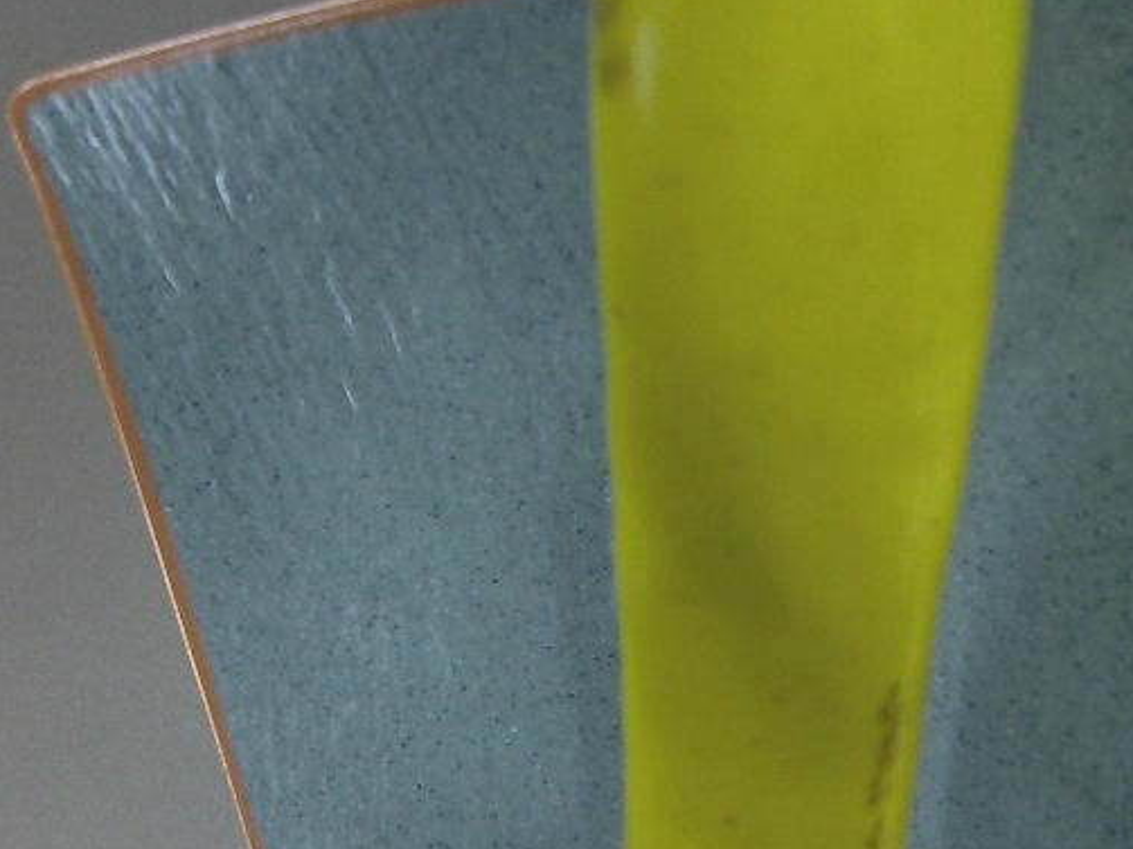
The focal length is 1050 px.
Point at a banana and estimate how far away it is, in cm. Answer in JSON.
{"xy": [809, 59], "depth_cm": 10.3}
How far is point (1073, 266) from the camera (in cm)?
14.1
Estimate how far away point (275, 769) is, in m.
0.212
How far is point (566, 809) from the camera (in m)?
0.195
